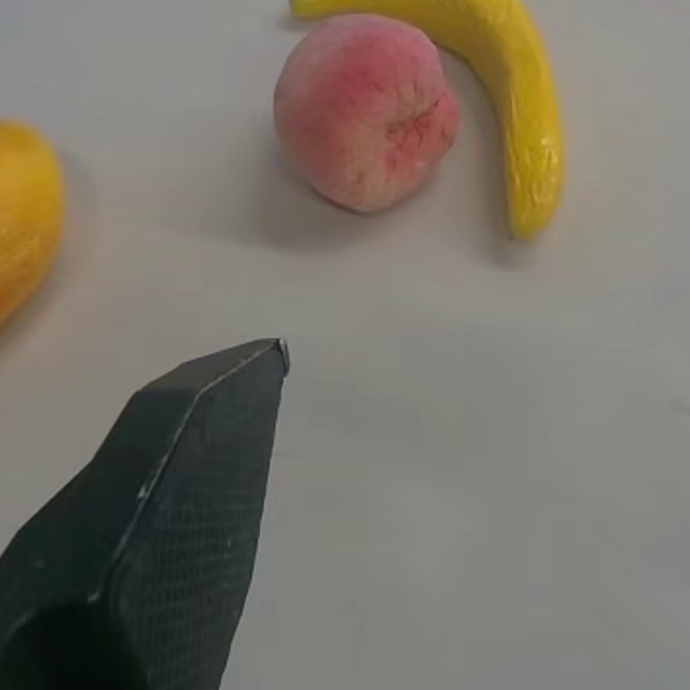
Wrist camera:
What does the peach at column 366, row 108 measure across?
5.5cm.
What depth would a depth sensor at the camera report for the peach at column 366, row 108?
21.8cm.
